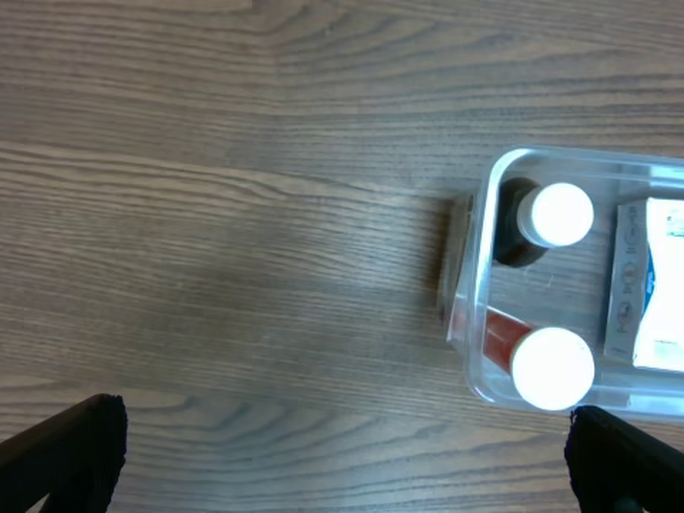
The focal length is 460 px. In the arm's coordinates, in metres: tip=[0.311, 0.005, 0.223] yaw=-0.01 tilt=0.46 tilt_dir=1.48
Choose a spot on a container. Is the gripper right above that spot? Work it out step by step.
Container: pixel (550, 292)
Spot straight below the gripper: (329, 307)
Error right in the picture ≈ 0.158 m
Error up in the picture ≈ 0.012 m
Picture right, in the arm's axes = (cos(yaw), sin(yaw)) = (cos(-0.01), sin(-0.01)) = (1.000, -0.010)
Picture up, in the arm's axes = (-sin(yaw), cos(yaw)) = (0.010, 1.000)
Move = error right * picture right + error up * picture up = 0.158 * (1.000, -0.010) + 0.012 * (0.010, 1.000) = (0.158, 0.010) m
Goal = tip + move = (0.311, 0.005) + (0.158, 0.010) = (0.469, 0.015) m
Distance to move = sqrt(0.158^2 + 0.010^2) = 0.158 m
Lined up (within 0.02 m)? 0.158 >= 0.02, so no
